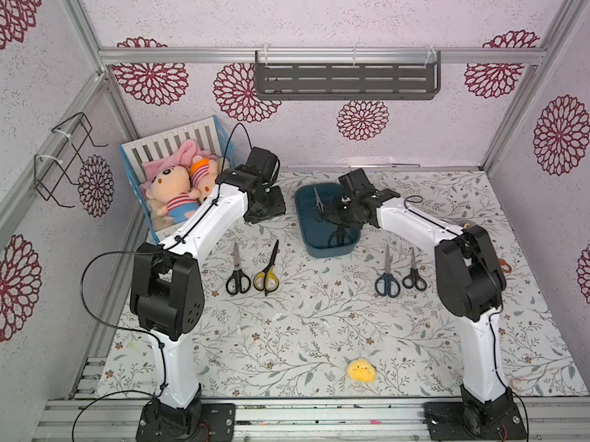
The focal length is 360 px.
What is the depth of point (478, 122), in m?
1.17
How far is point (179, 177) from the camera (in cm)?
99.4
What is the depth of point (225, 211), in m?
0.60
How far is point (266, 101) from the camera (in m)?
1.09
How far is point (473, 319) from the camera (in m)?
0.58
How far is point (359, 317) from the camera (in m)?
0.91
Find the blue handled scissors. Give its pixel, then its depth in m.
(386, 284), 0.962 m
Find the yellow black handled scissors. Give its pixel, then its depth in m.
(267, 280), 0.967 m
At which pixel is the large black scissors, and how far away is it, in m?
(239, 281), 0.968 m
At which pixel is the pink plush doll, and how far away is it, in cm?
(166, 181), 98.5 cm
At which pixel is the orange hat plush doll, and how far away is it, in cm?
(204, 172), 104.2 cm
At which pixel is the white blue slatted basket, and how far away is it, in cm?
(171, 171), 99.5 cm
